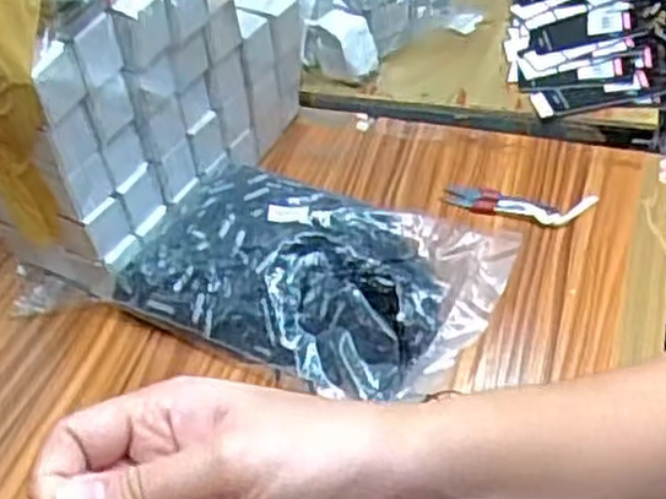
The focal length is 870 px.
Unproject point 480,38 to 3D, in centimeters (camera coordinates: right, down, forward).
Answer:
(15.7, -22.5, 92.5)

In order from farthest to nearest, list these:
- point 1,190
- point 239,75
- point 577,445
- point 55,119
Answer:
point 239,75 > point 1,190 > point 55,119 > point 577,445

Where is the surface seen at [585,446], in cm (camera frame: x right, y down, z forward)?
(9.0, 7.0, 30.5)

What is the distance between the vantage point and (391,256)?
2.211ft

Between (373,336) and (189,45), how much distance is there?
10.42 inches

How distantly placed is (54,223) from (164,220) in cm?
8.6

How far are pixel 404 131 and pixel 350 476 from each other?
60.5 cm

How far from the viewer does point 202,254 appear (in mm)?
678

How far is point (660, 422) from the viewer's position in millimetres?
319

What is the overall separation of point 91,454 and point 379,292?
38.1 cm

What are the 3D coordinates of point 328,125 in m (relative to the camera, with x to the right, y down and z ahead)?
(-0.005, -0.123, 0.864)

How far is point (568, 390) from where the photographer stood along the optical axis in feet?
1.05

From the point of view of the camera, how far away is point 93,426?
0.922 feet

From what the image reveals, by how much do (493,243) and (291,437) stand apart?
0.44 metres

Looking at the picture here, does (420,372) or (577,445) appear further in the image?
(420,372)

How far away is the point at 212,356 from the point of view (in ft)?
2.18

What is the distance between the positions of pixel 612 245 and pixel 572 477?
45.8 centimetres

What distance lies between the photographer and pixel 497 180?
2.717 feet

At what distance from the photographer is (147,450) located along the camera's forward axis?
0.28 metres

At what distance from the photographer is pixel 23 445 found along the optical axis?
624 mm

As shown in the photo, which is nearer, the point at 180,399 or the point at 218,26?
the point at 180,399

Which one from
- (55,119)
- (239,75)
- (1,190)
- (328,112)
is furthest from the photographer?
(328,112)

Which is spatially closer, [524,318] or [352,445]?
[352,445]
